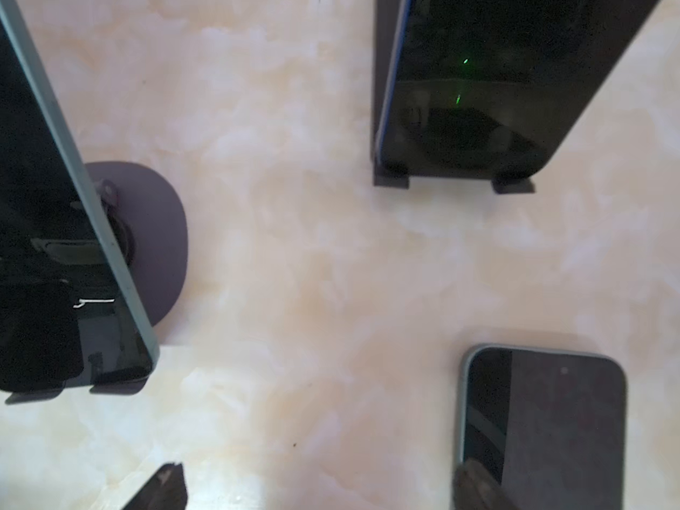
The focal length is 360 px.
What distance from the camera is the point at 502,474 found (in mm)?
159

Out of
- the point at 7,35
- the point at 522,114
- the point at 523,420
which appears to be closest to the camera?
the point at 7,35

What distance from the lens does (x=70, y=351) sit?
0.131 meters

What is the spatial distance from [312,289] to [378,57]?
0.113 m

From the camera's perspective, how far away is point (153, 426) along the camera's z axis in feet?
0.530

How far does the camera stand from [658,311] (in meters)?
0.182

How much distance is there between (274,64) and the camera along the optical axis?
18.9 cm

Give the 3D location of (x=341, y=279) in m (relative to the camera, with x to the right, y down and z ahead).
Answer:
(0.000, 0.012, 0.176)

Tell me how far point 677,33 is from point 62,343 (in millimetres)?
314

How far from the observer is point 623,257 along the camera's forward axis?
184 millimetres

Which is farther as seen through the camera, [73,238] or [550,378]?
[550,378]

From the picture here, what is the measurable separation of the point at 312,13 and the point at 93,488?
0.802ft

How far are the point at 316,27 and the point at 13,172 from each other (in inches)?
5.98

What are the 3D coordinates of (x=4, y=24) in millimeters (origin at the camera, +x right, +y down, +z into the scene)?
(-78, -50, 82)

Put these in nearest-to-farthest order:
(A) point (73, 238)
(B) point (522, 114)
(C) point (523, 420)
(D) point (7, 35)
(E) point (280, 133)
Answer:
1. (D) point (7, 35)
2. (A) point (73, 238)
3. (B) point (522, 114)
4. (C) point (523, 420)
5. (E) point (280, 133)

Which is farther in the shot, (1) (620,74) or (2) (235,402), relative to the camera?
(1) (620,74)

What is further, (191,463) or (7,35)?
(191,463)

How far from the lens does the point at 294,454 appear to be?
16.3 centimetres

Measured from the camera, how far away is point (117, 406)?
0.162 meters

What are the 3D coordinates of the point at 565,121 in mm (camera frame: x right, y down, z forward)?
(83, -46, 143)

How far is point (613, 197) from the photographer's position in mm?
188

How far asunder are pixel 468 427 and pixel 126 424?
0.518 ft

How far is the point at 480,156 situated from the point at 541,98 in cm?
2.8
